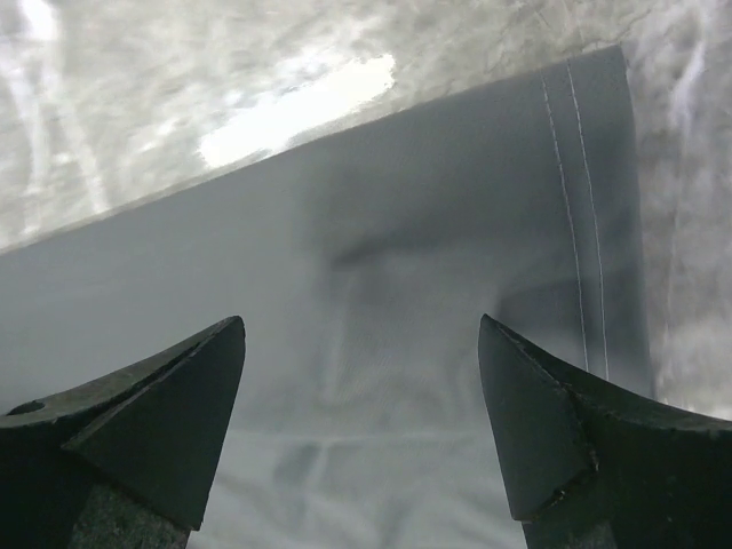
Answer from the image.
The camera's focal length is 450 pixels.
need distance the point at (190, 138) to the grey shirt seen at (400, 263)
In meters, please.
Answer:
roughly 0.092 m
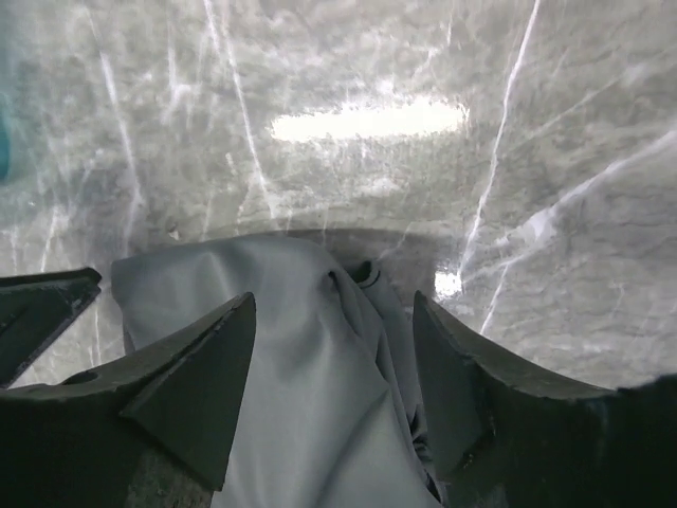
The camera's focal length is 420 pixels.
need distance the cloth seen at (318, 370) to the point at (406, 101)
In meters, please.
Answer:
roughly 0.138 m
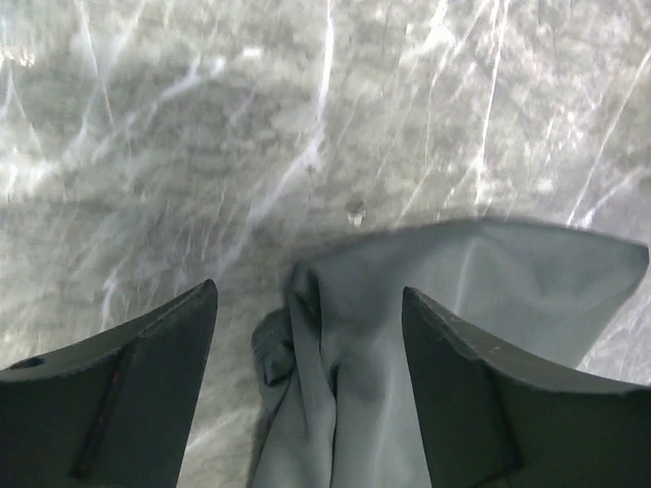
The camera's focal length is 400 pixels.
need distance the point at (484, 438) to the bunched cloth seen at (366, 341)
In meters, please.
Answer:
roughly 0.106 m
